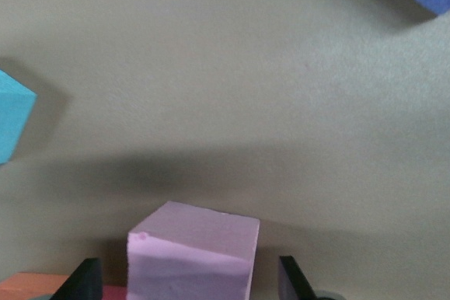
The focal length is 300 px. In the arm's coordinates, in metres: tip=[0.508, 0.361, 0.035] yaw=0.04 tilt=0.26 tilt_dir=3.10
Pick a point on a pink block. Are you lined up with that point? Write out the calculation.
Pink block: pixel (191, 254)
Spot straight below the gripper: (190, 260)
Error right in the picture ≈ 0.009 m
Error up in the picture ≈ 0.015 m
Picture right, in the arm's axes = (cos(yaw), sin(yaw)) = (cos(0.04), sin(0.04)) = (0.999, 0.040)
Picture up, in the arm's axes = (-sin(yaw), cos(yaw)) = (-0.040, 0.999)
Move = error right × picture right + error up × picture up = 0.009 × (0.999, 0.040) + 0.015 × (-0.040, 0.999) = (0.008, 0.015) m
New position = tip + move = (0.508, 0.361) + (0.008, 0.015) = (0.516, 0.376) m
Distance to move = √(0.008² + 0.015²) = 0.017 m
Lined up (within 0.02 m)? 0.017 < 0.02, so yes
